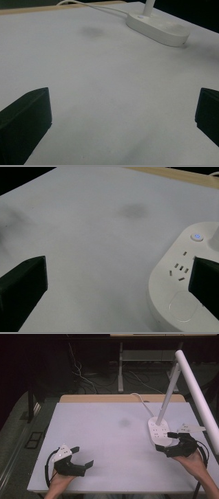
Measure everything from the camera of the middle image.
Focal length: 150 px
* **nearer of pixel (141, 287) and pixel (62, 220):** Pixel (141, 287)
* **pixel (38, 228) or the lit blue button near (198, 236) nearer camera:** The lit blue button near (198, 236)
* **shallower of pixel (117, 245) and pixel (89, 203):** Pixel (117, 245)
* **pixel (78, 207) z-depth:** 36.8 cm
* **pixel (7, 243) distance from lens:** 32.0 cm
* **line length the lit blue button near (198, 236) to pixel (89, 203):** 25.6 cm
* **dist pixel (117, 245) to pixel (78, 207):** 16.4 cm
